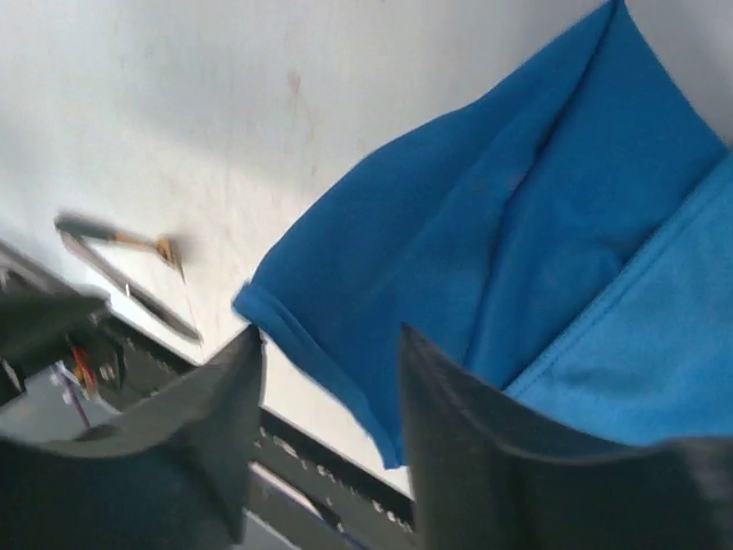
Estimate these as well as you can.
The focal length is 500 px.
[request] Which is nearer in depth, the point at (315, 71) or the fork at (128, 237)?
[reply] It looks like the point at (315, 71) is nearer.
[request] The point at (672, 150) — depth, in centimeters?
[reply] I'd say 20.2 cm.
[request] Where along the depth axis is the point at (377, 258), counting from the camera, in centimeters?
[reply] 18.0 cm, roughly.
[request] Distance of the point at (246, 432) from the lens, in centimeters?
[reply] The camera is 11.3 cm from the point at (246, 432).
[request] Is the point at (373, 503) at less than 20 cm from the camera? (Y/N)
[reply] N
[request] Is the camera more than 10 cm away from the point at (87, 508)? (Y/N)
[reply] N
